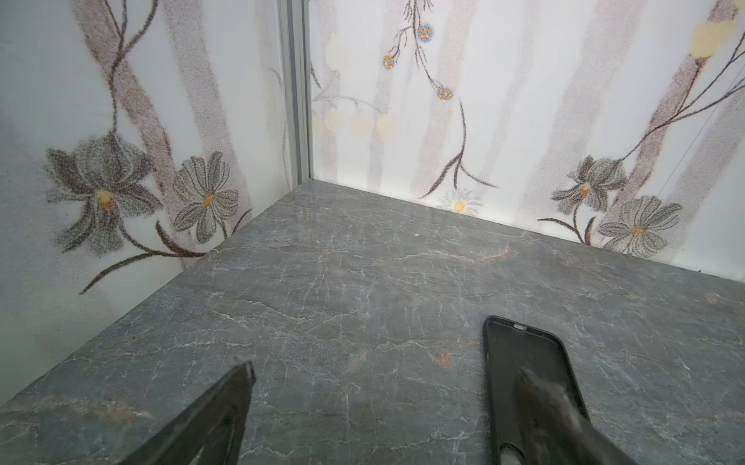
**how far sideways is the black phone case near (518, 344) from the tool tip
(in inches) Round it.**
5 in right

**How far must I push the gripper forward so the fingertips line up with the black phone case, in inches? Round it.**
5 in

